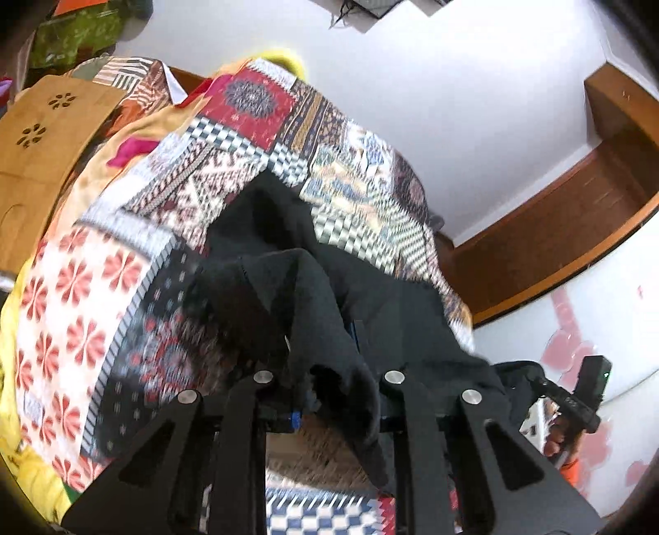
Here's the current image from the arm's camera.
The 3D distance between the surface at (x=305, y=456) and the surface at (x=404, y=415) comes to 20 centimetres.
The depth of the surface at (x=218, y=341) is 23 centimetres.
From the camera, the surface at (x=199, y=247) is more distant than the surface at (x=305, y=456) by 7 centimetres.
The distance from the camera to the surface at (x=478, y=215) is 196 centimetres.
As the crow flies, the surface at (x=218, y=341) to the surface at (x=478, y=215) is 231 centimetres.
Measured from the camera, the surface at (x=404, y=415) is 6 centimetres away.
